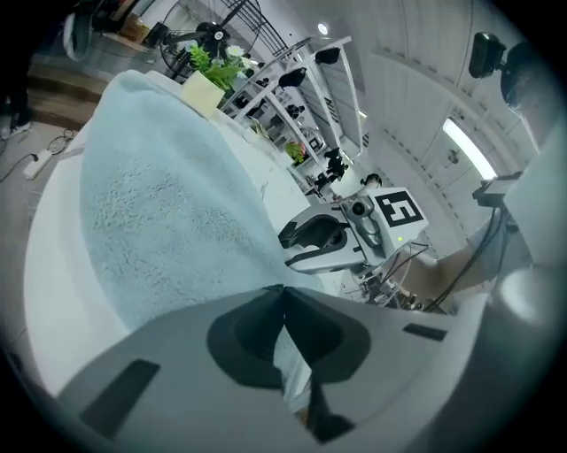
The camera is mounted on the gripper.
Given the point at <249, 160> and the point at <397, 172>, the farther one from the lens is the point at <397, 172>.
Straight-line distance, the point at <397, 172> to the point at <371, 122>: 1.71 m.
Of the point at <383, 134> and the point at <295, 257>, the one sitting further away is the point at <383, 134>.
